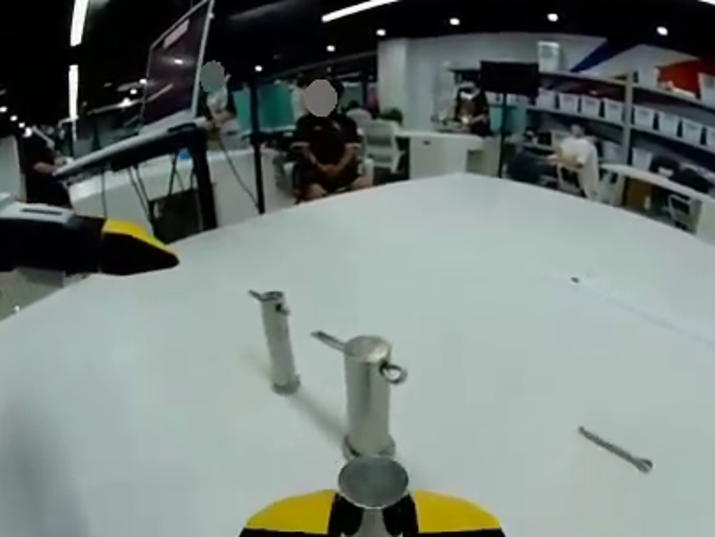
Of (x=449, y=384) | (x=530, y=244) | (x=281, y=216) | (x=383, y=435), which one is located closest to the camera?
(x=383, y=435)

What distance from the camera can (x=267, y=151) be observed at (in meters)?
2.052

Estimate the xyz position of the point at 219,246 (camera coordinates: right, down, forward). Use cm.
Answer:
(-18.4, -3.4, 48.0)

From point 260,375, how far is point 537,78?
13.464 feet

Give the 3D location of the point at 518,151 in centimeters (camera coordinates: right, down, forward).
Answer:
(199.8, -154.0, 425.7)

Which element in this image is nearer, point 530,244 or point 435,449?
point 435,449

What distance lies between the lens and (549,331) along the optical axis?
0.269 metres

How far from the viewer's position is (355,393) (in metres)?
0.148

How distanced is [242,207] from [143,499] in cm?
202.4

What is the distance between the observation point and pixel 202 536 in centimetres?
12.2

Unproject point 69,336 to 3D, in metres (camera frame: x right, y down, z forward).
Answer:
(-0.280, 0.054, 0.279)

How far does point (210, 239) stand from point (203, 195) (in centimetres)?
33.5

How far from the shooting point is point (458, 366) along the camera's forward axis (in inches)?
9.23

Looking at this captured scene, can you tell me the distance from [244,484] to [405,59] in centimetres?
652.6

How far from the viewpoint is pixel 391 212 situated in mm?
595

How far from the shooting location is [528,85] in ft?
10.719

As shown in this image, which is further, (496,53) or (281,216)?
(496,53)

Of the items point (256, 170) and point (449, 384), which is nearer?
point (449, 384)

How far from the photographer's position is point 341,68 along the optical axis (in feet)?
18.268

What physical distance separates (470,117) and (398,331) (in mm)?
4702

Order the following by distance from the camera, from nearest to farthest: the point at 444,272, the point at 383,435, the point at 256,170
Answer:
the point at 383,435, the point at 444,272, the point at 256,170

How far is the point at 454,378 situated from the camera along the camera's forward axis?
8.78 inches

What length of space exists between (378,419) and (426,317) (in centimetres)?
15.1
